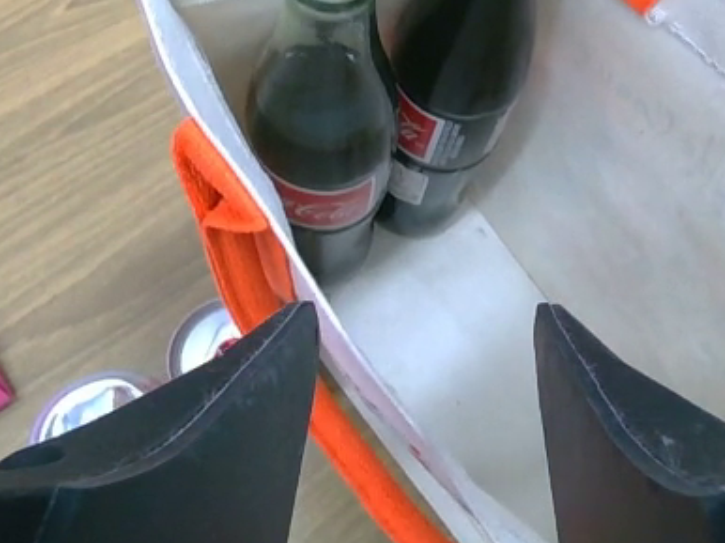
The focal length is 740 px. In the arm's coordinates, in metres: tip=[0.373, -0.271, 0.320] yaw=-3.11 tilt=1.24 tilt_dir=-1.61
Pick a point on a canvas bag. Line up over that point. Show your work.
Canvas bag: at (678, 188)
Going straight down, the gripper lands at: (349, 437)
Gap right in the picture: about 0.132 m
Gap up in the picture: about 0.094 m
Picture right, in the arm's axes = (cos(yaw), sin(yaw)) = (cos(-3.11), sin(-3.11)) = (-1.000, -0.032)
Picture up, in the arm's axes = (-sin(yaw), cos(yaw)) = (0.032, -1.000)
Move = gap right * picture right + gap up * picture up = 0.132 * (-1.000, -0.032) + 0.094 * (0.032, -1.000) = (-0.129, -0.098) m
Goal = tip + move = (0.373, -0.271) + (-0.129, -0.098) = (0.244, -0.369) m
Distance to move = sqrt((-0.129)^2 + (-0.098)^2) = 0.162 m
Already lined up (within 0.02 m)? 0.162 >= 0.02, so no
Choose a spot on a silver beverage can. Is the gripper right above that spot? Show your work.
Silver beverage can: at (207, 331)
Going straight down, the gripper lands at: (349, 437)
Gap right in the picture: about -0.065 m
Gap up in the picture: about 0.031 m
Picture right, in the arm's axes = (cos(yaw), sin(yaw)) = (cos(-3.11), sin(-3.11)) = (-1.000, -0.032)
Picture up, in the arm's axes = (-sin(yaw), cos(yaw)) = (0.032, -1.000)
Move = gap right * picture right + gap up * picture up = -0.065 * (-1.000, -0.032) + 0.031 * (0.032, -1.000) = (0.066, -0.029) m
Goal = tip + move = (0.373, -0.271) + (0.066, -0.029) = (0.439, -0.300) m
Distance to move = sqrt(0.066^2 + (-0.029)^2) = 0.072 m
Lined up (within 0.02 m)? 0.072 >= 0.02, so no
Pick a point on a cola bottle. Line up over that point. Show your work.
Cola bottle: at (464, 34)
Going straight down, the gripper lands at: (349, 437)
Gap right in the picture: about 0.026 m
Gap up in the picture: about 0.126 m
Picture right, in the arm's axes = (cos(yaw), sin(yaw)) = (cos(-3.11), sin(-3.11)) = (-1.000, -0.032)
Picture up, in the arm's axes = (-sin(yaw), cos(yaw)) = (0.032, -1.000)
Move = gap right * picture right + gap up * picture up = 0.026 * (-1.000, -0.032) + 0.126 * (0.032, -1.000) = (-0.022, -0.127) m
Goal = tip + move = (0.373, -0.271) + (-0.022, -0.127) = (0.351, -0.398) m
Distance to move = sqrt((-0.022)^2 + (-0.127)^2) = 0.129 m
Already lined up (within 0.02 m)? 0.129 >= 0.02, so no
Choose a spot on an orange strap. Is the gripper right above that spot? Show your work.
Orange strap: at (248, 260)
Going straight down, the gripper lands at: (349, 437)
Gap right in the picture: about -0.044 m
Gap up in the picture: about 0.036 m
Picture right, in the arm's axes = (cos(yaw), sin(yaw)) = (cos(-3.11), sin(-3.11)) = (-1.000, -0.032)
Picture up, in the arm's axes = (-sin(yaw), cos(yaw)) = (0.032, -1.000)
Move = gap right * picture right + gap up * picture up = -0.044 * (-1.000, -0.032) + 0.036 * (0.032, -1.000) = (0.045, -0.035) m
Goal = tip + move = (0.373, -0.271) + (0.045, -0.035) = (0.418, -0.306) m
Distance to move = sqrt(0.045^2 + (-0.035)^2) = 0.057 m
Lined up (within 0.02 m)? 0.057 >= 0.02, so no
